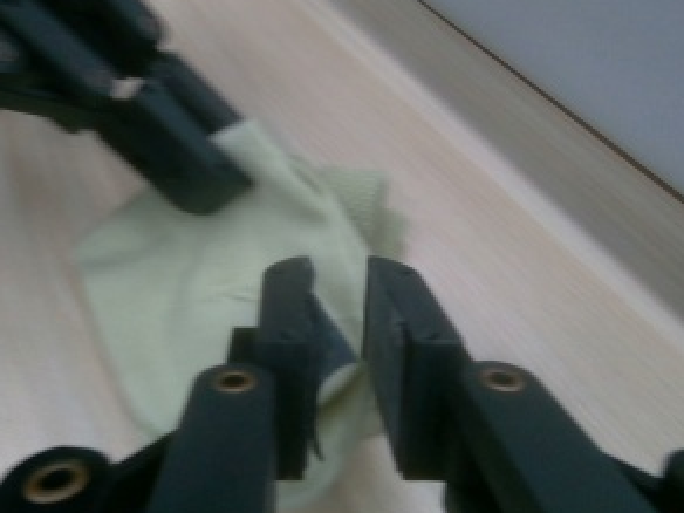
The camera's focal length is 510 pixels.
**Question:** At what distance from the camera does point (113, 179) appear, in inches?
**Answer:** Maybe 7 inches.

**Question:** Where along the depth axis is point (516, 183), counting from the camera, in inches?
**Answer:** That's 7 inches.

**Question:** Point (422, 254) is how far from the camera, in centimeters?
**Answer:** Close to 16 centimeters.

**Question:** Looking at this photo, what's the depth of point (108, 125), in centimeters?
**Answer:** Point (108, 125) sits about 13 centimeters away.

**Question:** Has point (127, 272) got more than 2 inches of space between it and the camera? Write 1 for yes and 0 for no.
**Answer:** 1

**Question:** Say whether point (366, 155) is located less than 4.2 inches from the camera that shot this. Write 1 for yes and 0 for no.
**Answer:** 0

